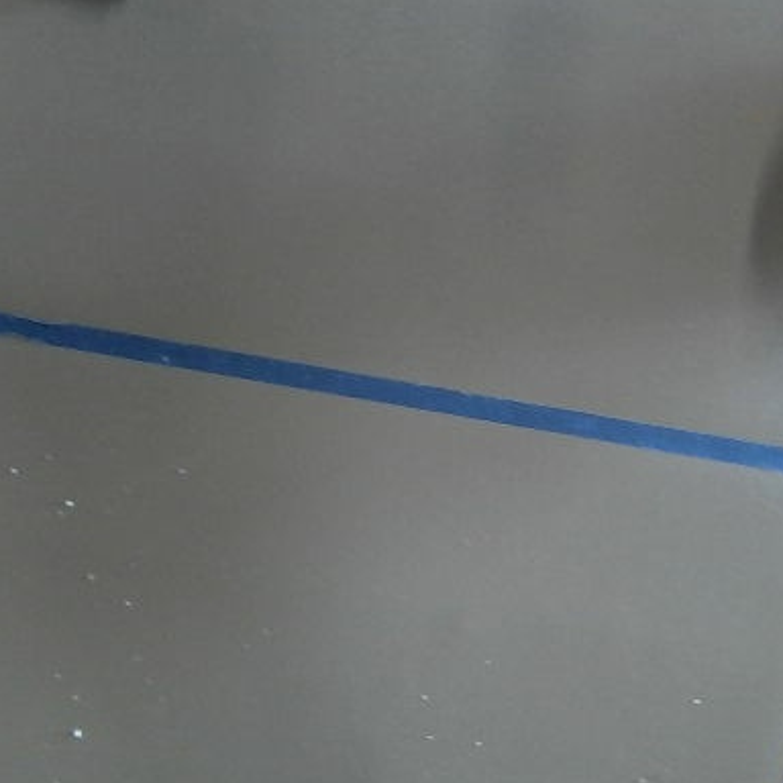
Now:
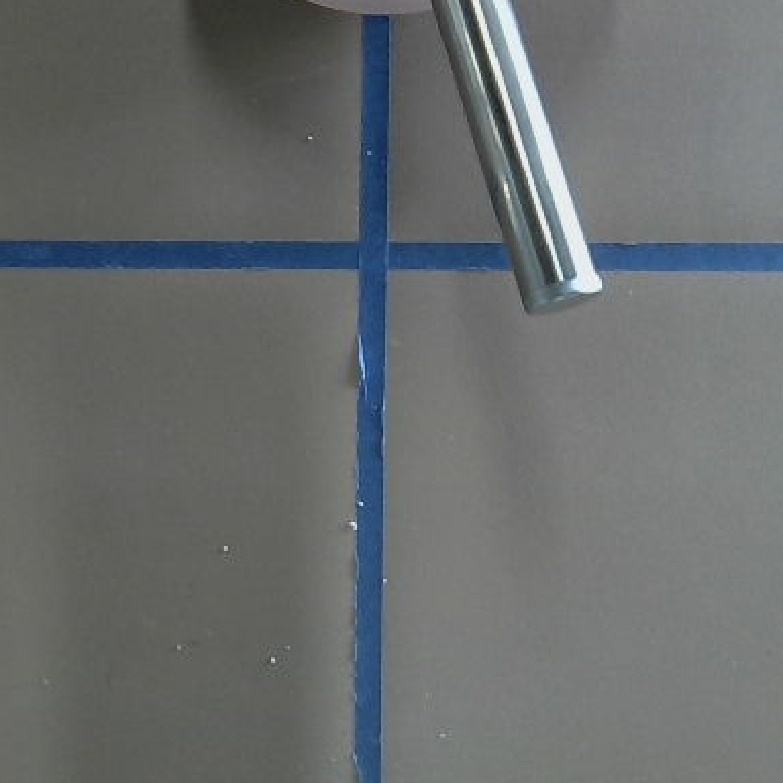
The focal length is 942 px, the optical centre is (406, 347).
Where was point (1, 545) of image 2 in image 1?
[505, 673]
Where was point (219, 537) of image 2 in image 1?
[693, 691]
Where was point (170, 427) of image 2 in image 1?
[670, 592]
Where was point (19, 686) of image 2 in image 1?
out of view
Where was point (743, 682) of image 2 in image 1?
out of view
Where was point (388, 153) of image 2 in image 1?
out of view
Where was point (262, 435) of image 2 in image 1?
[744, 610]
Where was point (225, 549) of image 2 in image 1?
[695, 702]
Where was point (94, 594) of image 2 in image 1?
[578, 726]
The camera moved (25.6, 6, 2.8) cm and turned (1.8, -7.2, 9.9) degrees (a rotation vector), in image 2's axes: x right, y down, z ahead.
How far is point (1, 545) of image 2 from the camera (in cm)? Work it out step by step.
In image 1: (505, 673)
Lens distortion: small
Without the rotation = (505, 673) rotated by (-1.8, 7.2, -9.9) degrees = (688, 682)
Shift in x = 688 - 1 = 687 px
Pixels from centre = 688 - 406 = 282 px
Depth = (focal length * move right - pixels from centre * move ahead) / shift = (942 * 25.6 - 282 * 2.8) / 687 = (24115.2 - 789.6) / 687 = 23325.6 / 687 = 34.0 cm
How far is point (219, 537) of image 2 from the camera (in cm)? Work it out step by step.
In image 1: (693, 691)
Lens distortion: small
Without the rotation = (693, 691) rotated by (-1.8, 7.2, -9.9) degrees = (895, 675)
Shift in x = 895 - 219 = 676 px
Pixels from centre = 895 - 406 = 489 px
Depth = (focal length * move right - pixels from centre * move ahead) / shift = (942 * 25.6 - 489 * 2.8) / 676 = (24115.2 - 1369.2) / 676 = 22746 / 676 = 33.6 cm
